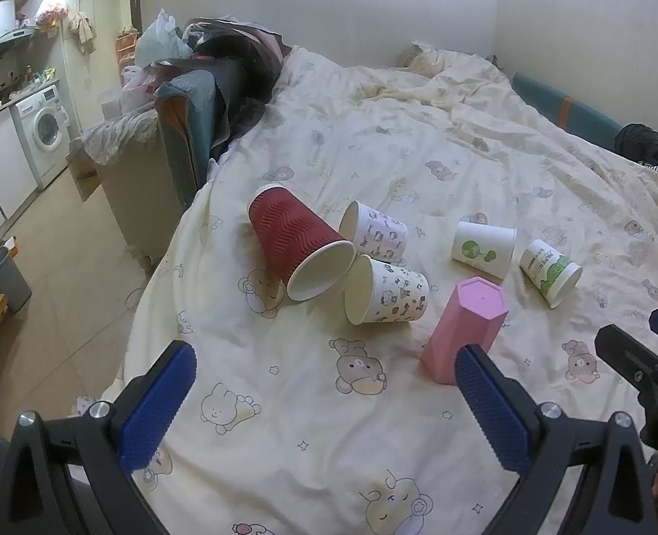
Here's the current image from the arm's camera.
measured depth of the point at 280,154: 20.7 in
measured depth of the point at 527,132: 29.3 in
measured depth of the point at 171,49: 31.4 in
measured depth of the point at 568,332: 12.2 in
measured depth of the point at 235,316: 11.8 in
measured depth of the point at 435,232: 17.4 in
